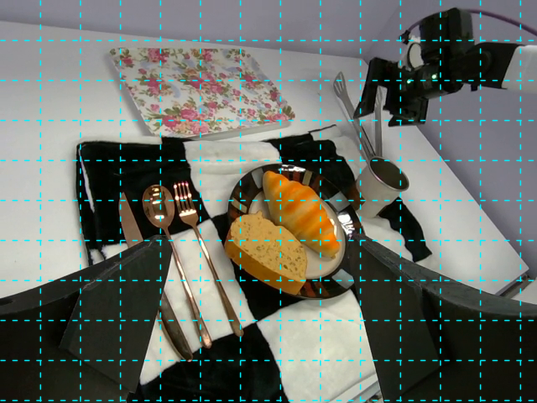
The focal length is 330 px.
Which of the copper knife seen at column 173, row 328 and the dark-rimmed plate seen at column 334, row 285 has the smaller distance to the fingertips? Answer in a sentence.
Looking at the copper knife seen at column 173, row 328 and the dark-rimmed plate seen at column 334, row 285, the one closer to the robot's fingers is the copper knife.
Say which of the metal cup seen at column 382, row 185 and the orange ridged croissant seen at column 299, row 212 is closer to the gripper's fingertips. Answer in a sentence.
In the comparison of the metal cup seen at column 382, row 185 and the orange ridged croissant seen at column 299, row 212, the gripper's nearest is the orange ridged croissant.
